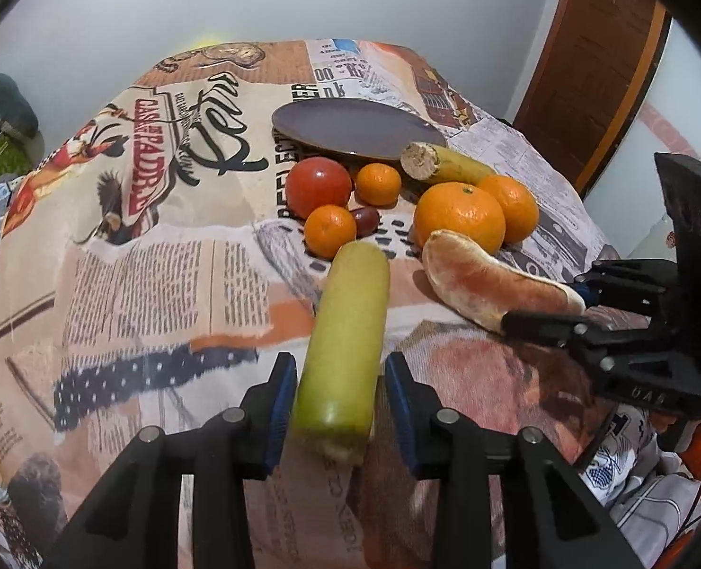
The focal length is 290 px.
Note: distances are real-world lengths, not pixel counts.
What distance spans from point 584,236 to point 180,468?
0.416m

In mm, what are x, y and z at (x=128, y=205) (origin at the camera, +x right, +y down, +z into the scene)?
(-198, -71, 198)

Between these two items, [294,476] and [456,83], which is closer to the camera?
[294,476]

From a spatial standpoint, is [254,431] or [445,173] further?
[445,173]

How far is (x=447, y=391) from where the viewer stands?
5.41 inches

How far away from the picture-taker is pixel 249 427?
7.4cm

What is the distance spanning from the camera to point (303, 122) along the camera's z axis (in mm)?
287

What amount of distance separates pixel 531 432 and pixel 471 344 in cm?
9.4

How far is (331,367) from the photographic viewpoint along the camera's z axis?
0.114 metres

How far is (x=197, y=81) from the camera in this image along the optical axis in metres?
0.327

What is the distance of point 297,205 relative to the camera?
197mm

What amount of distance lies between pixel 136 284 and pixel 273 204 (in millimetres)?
120

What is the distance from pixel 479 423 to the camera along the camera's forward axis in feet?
0.414

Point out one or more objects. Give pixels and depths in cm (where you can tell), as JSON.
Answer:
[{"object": "newspaper-print cloth", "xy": [153, 266], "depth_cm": 16.2}, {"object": "brown door", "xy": [593, 72]}]

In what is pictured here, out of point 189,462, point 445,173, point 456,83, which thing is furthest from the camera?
point 456,83

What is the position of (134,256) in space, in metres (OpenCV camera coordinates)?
(-0.154, -0.021, 0.166)

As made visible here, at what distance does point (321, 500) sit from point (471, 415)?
8.4 centimetres

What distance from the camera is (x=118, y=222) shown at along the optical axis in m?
0.185
